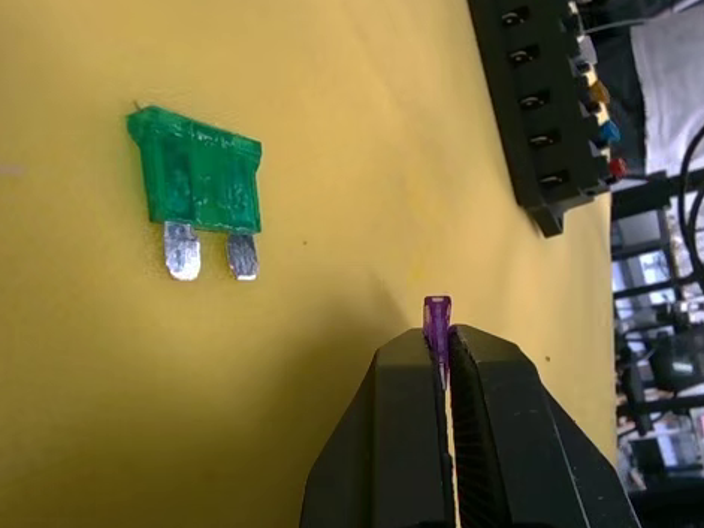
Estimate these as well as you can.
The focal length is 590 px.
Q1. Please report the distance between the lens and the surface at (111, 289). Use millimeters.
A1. 73 mm.

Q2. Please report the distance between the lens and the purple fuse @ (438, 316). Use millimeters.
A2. 97 mm.

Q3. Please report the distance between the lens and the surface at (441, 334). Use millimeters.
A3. 95 mm.

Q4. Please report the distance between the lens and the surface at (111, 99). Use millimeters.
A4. 81 mm.

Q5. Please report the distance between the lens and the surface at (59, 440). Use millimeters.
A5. 64 mm.

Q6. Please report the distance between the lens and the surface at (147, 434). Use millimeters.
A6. 71 mm.

